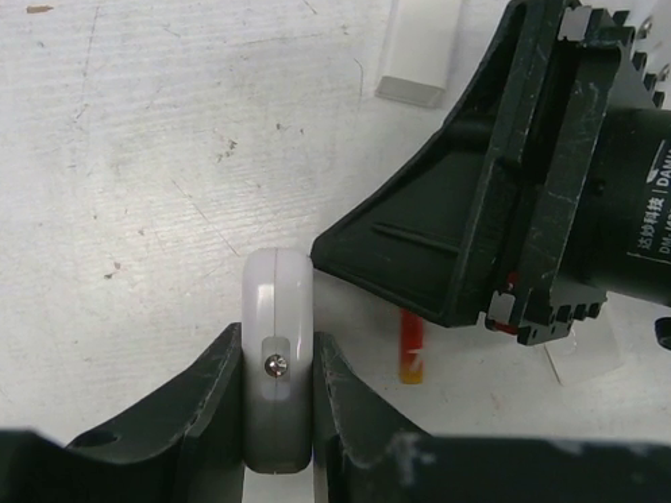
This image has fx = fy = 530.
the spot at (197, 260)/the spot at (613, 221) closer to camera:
the spot at (613, 221)
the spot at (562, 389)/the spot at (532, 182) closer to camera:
the spot at (532, 182)
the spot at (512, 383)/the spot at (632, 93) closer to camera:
the spot at (632, 93)
